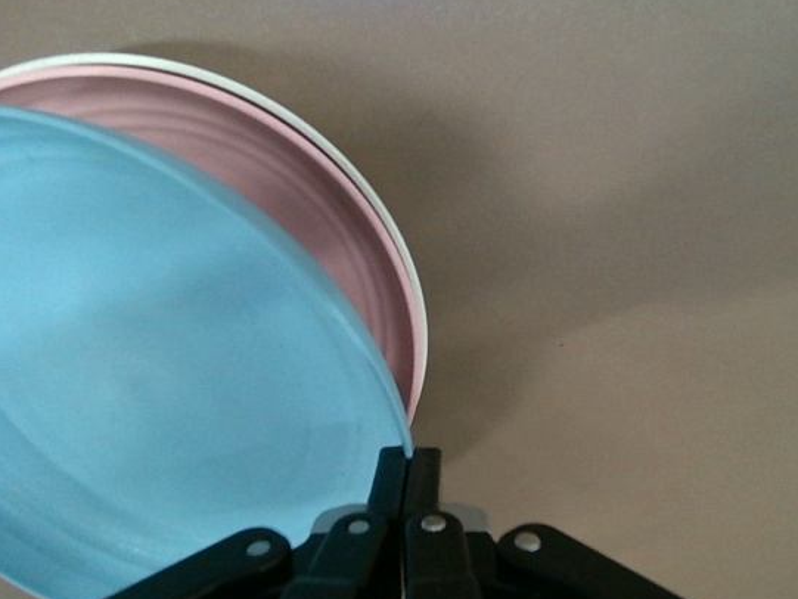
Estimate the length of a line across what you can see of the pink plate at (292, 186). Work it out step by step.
True size ≈ 14.5 cm
Edges: (64, 56), (426, 323)
Size in the image = √((426 − 64)² + (323 − 56)²) = 450 px
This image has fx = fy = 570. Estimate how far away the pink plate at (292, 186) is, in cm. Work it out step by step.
Distance = focal length × true size / size in the image = 570 × 14.5 / 450 = 18.4 cm
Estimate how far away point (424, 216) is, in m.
0.22
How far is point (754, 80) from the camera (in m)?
0.20
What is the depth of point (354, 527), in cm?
11.6
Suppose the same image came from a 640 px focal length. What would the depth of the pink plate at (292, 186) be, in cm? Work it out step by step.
Distance = focal length × true size / size in the image = 640 × 14.5 / 450 = 20.6 cm
